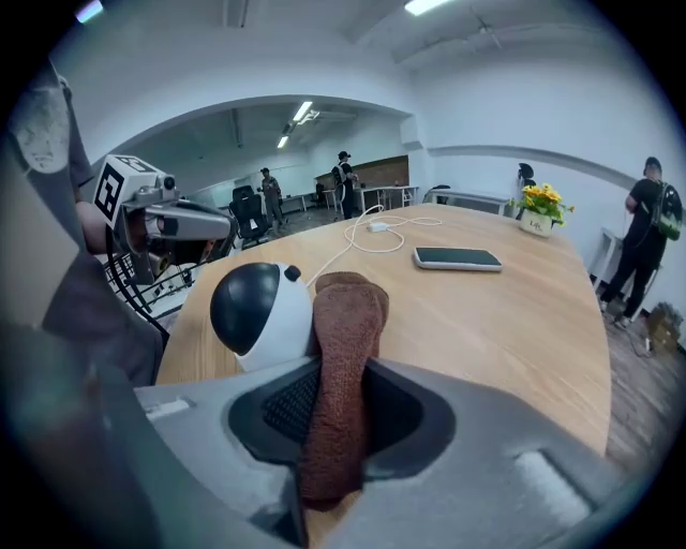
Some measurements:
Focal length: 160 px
Which is the more faraway one, pixel (265,335) or pixel (468,169)? Answer in a sentence.

I'd go with pixel (468,169).

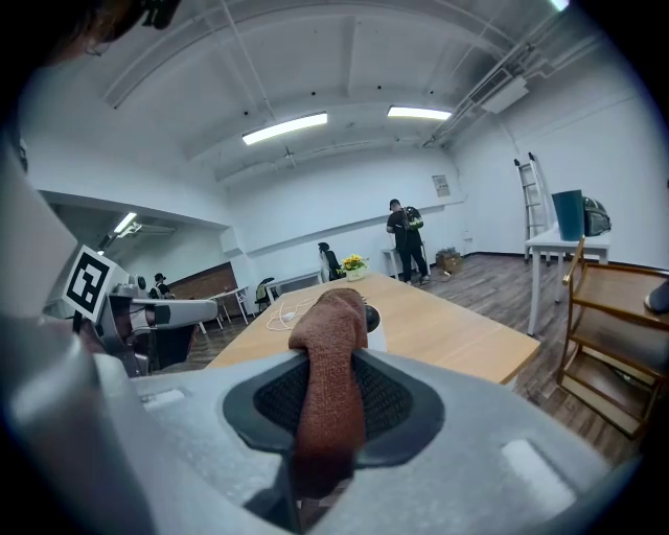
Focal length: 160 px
Which is the more faraway one, pixel (250,178) or pixel (223,334)? Answer in a sentence.

I'd go with pixel (250,178).

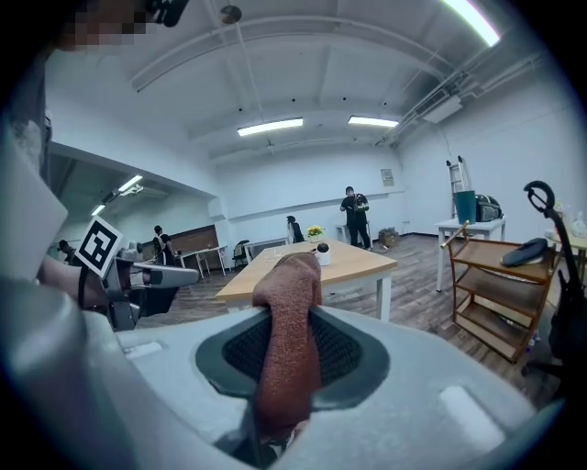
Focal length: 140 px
Which is the more faraway one, pixel (230,251) or pixel (346,255)? Answer in a sentence.

I'd go with pixel (230,251).

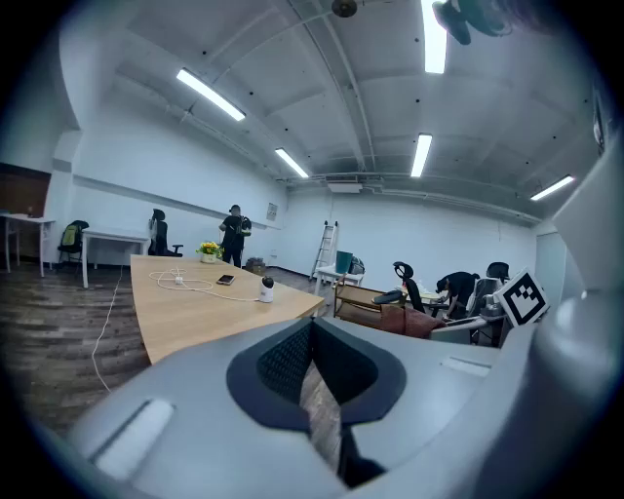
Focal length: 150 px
Which is the more faraway one, pixel (232,140) or pixel (394,254)? Answer in a sentence.

I'd go with pixel (394,254).

